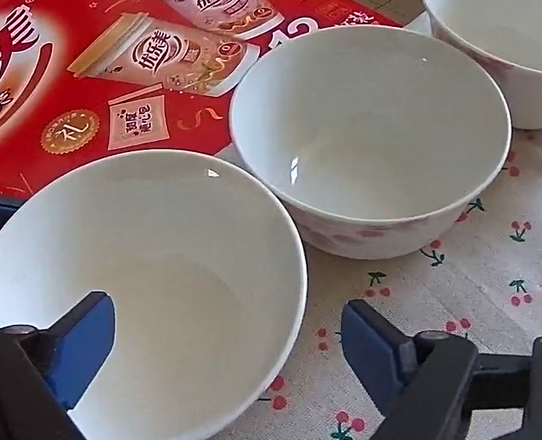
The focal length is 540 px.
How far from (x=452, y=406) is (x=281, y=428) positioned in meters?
0.121

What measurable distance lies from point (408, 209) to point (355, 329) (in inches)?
4.72

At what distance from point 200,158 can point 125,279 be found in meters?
0.050

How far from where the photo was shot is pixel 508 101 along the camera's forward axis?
226 millimetres

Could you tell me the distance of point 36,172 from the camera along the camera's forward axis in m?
0.303

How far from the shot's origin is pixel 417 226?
17.4 cm

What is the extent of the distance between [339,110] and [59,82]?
216 mm

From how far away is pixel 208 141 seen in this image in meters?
0.301

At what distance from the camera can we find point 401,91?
9.17 inches

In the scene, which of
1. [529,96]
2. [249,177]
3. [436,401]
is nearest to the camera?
[436,401]

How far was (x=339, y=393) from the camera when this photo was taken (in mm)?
189

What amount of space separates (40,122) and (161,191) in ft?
0.649

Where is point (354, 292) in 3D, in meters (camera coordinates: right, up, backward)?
(0.033, -0.029, -0.212)

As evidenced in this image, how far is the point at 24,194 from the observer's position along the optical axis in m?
0.293

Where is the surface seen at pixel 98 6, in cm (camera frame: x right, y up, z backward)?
(-14.1, 17.5, -40.8)

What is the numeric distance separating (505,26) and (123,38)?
0.875ft

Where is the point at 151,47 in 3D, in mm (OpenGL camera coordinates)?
(-84, 122, -367)

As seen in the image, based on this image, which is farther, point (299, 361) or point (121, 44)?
point (121, 44)

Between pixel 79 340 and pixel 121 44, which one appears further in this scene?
pixel 121 44

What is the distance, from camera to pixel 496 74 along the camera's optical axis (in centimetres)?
21.3

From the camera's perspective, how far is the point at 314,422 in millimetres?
183

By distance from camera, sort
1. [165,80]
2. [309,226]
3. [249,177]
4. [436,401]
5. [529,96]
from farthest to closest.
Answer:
[165,80] → [529,96] → [309,226] → [249,177] → [436,401]

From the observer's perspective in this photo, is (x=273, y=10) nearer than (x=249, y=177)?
No
